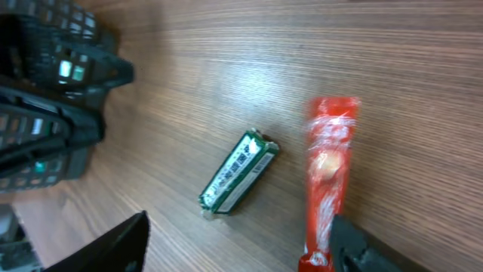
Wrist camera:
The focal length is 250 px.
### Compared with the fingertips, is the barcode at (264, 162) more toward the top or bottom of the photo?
Top.

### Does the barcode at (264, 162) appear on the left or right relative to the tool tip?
Right.

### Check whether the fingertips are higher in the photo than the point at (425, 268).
Yes.

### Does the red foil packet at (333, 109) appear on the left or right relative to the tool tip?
Right.

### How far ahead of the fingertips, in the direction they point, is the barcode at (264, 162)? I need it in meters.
Approx. 0.14 meters.

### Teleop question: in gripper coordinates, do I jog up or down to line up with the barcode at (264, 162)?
Down.

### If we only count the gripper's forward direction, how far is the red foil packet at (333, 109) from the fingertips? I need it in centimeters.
Approx. 12 centimeters.

